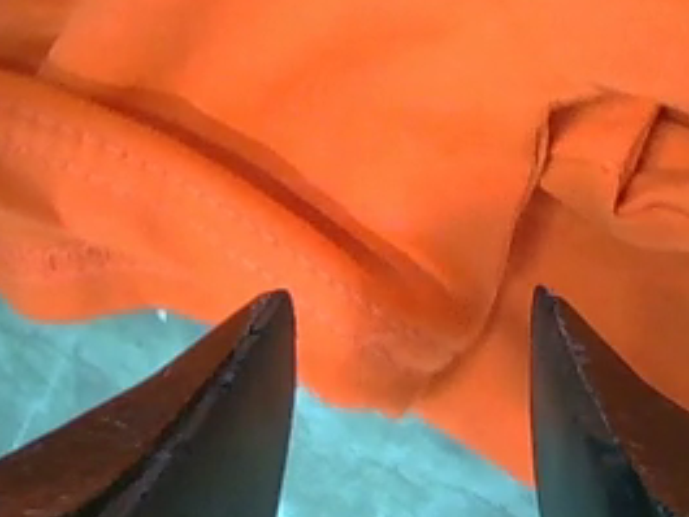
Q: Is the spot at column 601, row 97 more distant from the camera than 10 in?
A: no
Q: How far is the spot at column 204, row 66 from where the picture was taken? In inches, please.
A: 6.9 in
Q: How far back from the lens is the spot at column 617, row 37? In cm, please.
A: 13.9 cm
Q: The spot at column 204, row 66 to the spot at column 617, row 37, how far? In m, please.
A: 0.071 m
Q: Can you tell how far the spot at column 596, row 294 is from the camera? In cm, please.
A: 17.6 cm
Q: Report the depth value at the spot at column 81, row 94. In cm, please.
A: 18.3 cm
